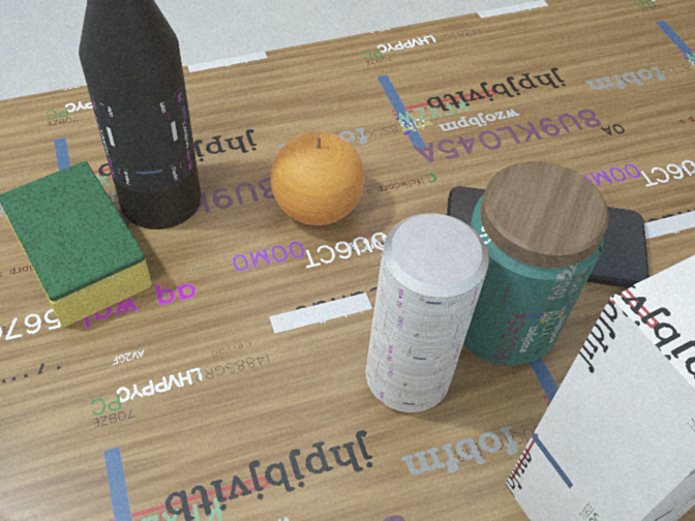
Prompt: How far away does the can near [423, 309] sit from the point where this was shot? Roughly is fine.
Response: about 40 centimetres

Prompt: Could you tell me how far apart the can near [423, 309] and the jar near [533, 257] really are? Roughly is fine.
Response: about 7 centimetres

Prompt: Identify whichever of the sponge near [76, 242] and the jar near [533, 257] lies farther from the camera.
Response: the sponge

